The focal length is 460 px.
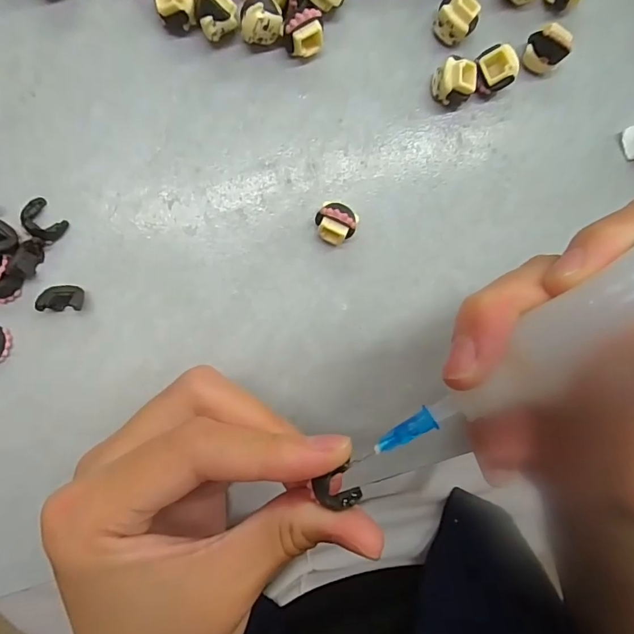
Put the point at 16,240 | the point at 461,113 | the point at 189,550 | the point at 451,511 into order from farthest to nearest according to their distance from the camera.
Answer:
the point at 451,511, the point at 461,113, the point at 16,240, the point at 189,550

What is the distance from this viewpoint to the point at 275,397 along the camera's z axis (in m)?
0.19

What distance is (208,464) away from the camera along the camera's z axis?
0.401ft

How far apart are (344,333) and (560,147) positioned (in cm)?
12.4

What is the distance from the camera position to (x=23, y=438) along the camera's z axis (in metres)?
0.18

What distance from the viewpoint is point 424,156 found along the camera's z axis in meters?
0.19

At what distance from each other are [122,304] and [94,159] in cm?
5.7

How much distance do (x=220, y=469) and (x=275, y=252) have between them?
94 millimetres

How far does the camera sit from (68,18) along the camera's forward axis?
173 mm

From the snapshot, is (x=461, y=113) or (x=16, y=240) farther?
(x=461, y=113)

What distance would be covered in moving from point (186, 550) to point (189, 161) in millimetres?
140

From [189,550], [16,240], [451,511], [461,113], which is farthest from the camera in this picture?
[451,511]

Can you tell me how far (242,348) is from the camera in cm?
18.7

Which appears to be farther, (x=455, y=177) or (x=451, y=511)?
(x=451, y=511)

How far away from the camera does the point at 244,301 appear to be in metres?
0.19

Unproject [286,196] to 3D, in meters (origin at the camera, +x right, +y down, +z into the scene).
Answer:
(-0.013, -0.049, 0.187)

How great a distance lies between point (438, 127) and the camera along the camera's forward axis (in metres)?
0.19

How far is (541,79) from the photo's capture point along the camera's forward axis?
19.6cm

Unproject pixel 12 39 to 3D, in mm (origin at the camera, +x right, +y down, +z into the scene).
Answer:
(-115, -104, 172)

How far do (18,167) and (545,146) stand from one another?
215mm

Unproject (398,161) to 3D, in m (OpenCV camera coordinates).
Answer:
(0.034, -0.065, 0.192)

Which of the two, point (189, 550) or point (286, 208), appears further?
point (286, 208)

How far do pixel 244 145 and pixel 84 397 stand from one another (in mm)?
119
